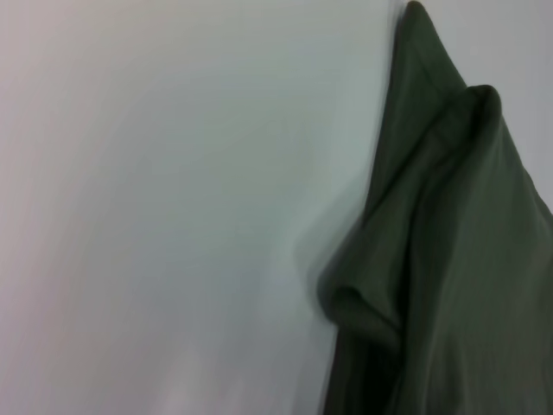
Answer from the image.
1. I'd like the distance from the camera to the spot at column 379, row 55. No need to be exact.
24 centimetres.
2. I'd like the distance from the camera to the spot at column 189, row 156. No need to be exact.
15 centimetres.
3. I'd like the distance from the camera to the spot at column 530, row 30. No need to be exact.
41 centimetres.
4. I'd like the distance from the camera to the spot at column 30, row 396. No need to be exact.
12 centimetres.
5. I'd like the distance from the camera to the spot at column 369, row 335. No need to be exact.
20 centimetres.
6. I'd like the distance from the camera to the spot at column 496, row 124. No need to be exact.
26 centimetres.
